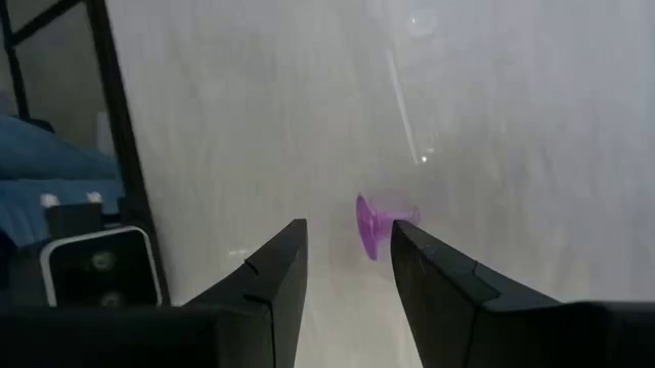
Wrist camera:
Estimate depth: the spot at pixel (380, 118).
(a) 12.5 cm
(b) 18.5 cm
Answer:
(a)
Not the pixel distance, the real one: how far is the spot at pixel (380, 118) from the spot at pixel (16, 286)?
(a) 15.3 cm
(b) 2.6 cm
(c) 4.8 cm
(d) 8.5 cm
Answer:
(a)
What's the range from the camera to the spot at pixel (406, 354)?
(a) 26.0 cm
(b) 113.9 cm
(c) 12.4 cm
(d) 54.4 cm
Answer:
(c)
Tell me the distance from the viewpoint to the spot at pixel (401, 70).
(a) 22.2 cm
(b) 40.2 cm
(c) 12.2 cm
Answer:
(c)
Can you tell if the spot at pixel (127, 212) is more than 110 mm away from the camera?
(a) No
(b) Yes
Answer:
(b)
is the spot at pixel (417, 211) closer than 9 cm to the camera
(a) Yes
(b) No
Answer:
(b)
